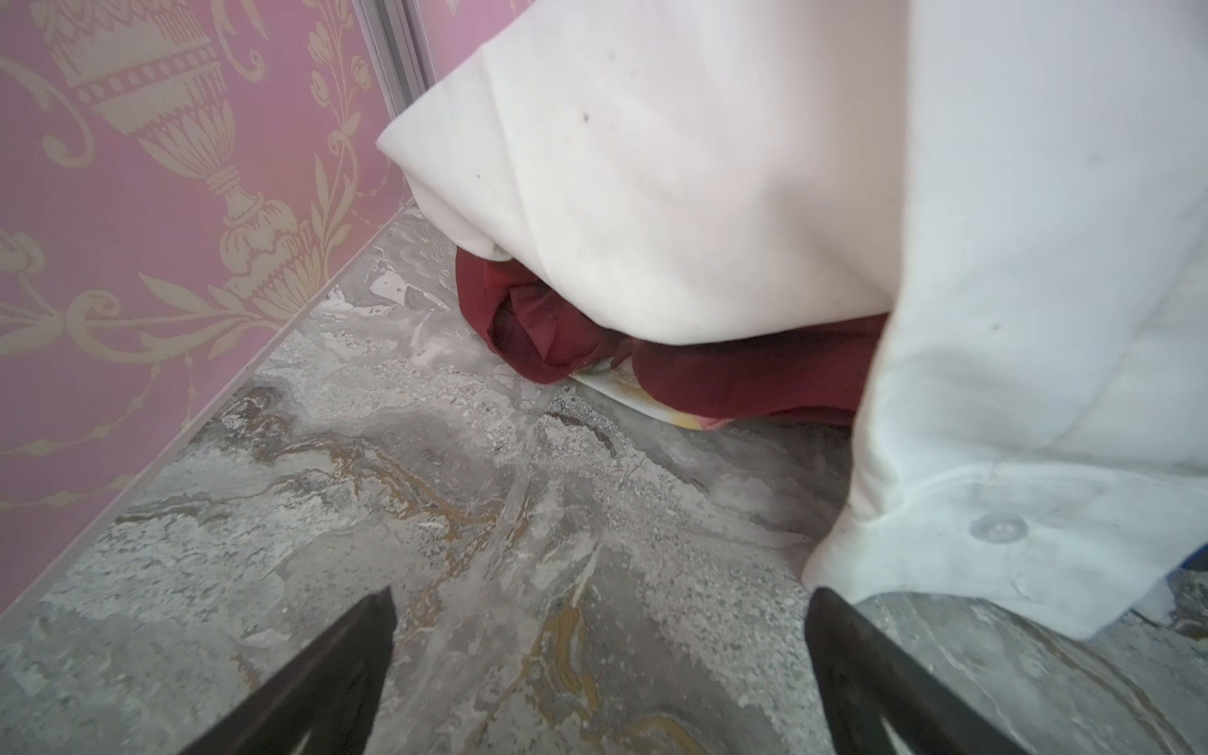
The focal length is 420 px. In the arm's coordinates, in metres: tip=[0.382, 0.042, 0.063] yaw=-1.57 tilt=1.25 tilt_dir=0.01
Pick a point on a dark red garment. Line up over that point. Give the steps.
Dark red garment: at (794, 373)
Where the gripper would land: (599, 674)
Offset right in the picture ≈ 0.057 m
Offset up in the picture ≈ 0.054 m
Picture right, in the arm's axes = (cos(yaw), sin(yaw)) = (cos(-1.57), sin(-1.57)) = (0.001, -1.000)
Picture up, in the arm's axes = (-sin(yaw), cos(yaw)) = (1.000, 0.001)
Move = offset right · picture right + offset up · picture up = 0.057 · (0.001, -1.000) + 0.054 · (1.000, 0.001) = (0.054, -0.057) m
New position = tip + move = (0.382, 0.042) + (0.054, -0.057) = (0.436, -0.015) m
Length of the move = √(0.054² + (-0.057)²) = 0.079 m
Lined up before moving (within 0.02 m)? 0.079 ≥ 0.02, so no
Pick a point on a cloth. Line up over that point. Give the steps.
Cloth: at (740, 168)
Where the gripper would land: (599, 674)
Offset right in the picture ≈ 0.037 m
Offset up in the picture ≈ 0.078 m
Picture right, in the arm's axes = (cos(yaw), sin(yaw)) = (cos(-1.57), sin(-1.57)) = (0.001, -1.000)
Picture up, in the arm's axes = (-sin(yaw), cos(yaw)) = (1.000, 0.001)
Move = offset right · picture right + offset up · picture up = 0.037 · (0.001, -1.000) + 0.078 · (1.000, 0.001) = (0.078, -0.037) m
New position = tip + move = (0.382, 0.042) + (0.078, -0.037) = (0.460, 0.005) m
Length of the move = √(0.078² + (-0.037)²) = 0.086 m
Lined up before moving (within 0.02 m)? 0.086 ≥ 0.02, so no
